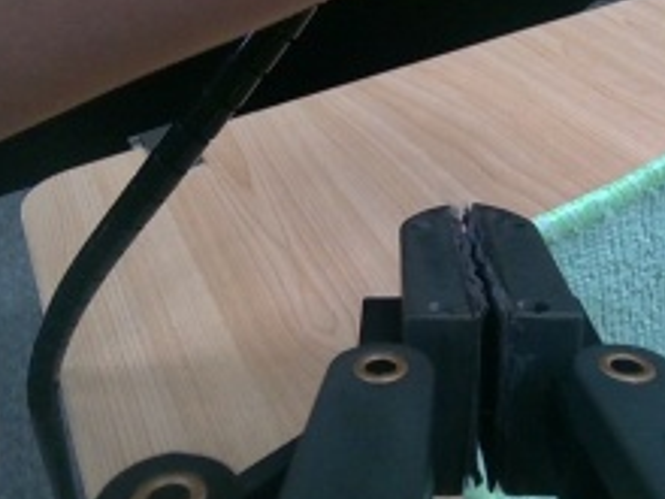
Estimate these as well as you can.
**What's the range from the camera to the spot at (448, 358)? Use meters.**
0.079

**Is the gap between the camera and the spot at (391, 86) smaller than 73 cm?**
yes

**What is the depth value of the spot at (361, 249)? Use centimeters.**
29.2

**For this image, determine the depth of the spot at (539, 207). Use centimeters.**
29.9

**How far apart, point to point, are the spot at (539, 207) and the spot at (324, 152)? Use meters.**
0.117

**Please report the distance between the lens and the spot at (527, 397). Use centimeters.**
7.6

